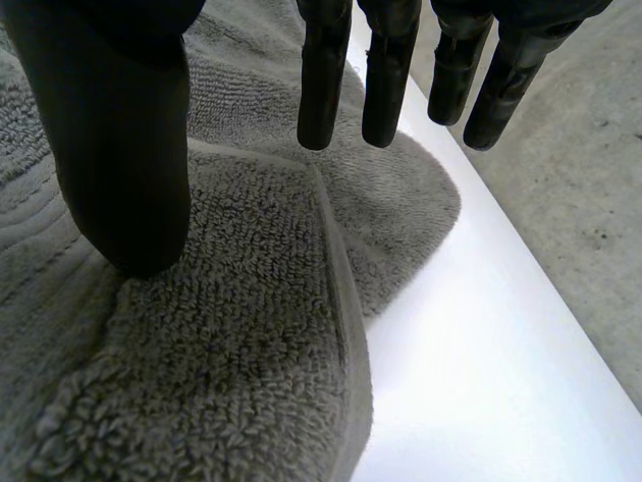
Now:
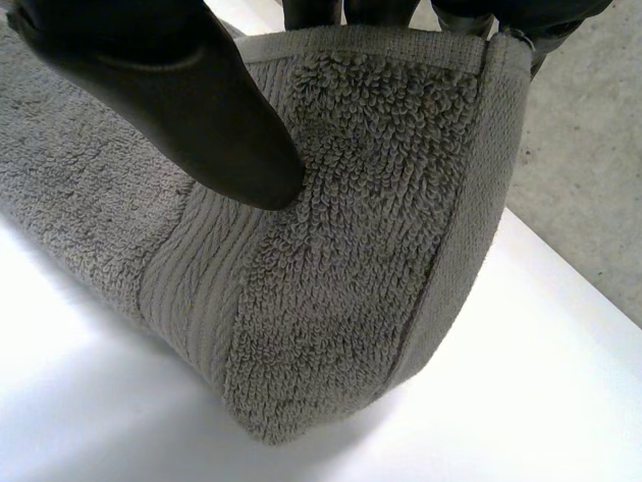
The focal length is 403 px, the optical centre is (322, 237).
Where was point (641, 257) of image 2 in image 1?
out of view
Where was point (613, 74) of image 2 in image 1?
out of view
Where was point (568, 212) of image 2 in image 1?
[638, 323]
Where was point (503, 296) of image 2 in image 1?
[536, 415]
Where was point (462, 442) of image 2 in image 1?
out of view
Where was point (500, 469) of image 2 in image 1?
out of view
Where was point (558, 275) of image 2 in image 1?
[609, 401]
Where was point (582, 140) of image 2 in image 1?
out of view
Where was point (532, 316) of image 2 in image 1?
[568, 455]
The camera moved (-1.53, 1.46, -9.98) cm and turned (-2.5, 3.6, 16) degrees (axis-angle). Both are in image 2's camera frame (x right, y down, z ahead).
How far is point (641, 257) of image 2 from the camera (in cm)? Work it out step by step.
In image 1: out of view, so can't triangulate
Estimated depth ≈ 51.6 cm
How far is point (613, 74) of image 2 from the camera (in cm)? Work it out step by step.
In image 1: out of view, so can't triangulate
Estimated depth ≈ 50.6 cm
